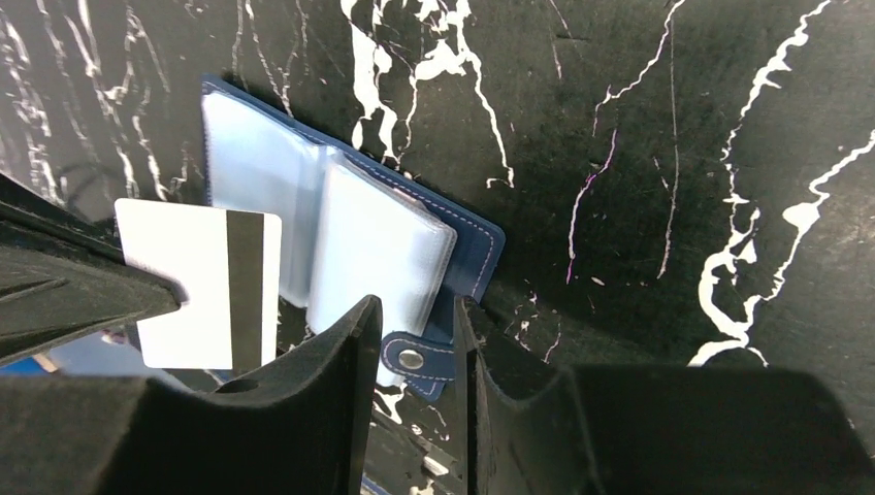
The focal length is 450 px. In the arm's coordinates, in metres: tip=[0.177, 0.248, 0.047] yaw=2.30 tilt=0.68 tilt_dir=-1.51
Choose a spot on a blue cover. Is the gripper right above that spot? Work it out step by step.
Blue cover: at (478, 242)
Going straight down, the gripper lands at: (461, 265)
Gap right in the image ≈ 0.006 m
Gap up in the image ≈ 0.011 m
Image right, in the arm's axes = (cos(yaw), sin(yaw)) = (cos(2.30), sin(2.30)) = (-0.666, 0.746)
Image up, in the arm's axes = (-sin(yaw), cos(yaw)) = (-0.746, -0.666)
Move = gap right · image right + gap up · image up = 0.006 · (-0.666, 0.746) + 0.011 · (-0.746, -0.666) = (-0.012, -0.003) m
Target = tip + move = (0.177, 0.248) + (-0.012, -0.003) = (0.165, 0.245) m
Distance to move = √((-0.012)² + (-0.003)²) = 0.012 m
Lined up (within 0.02 m)? 0.012 < 0.02, so yes
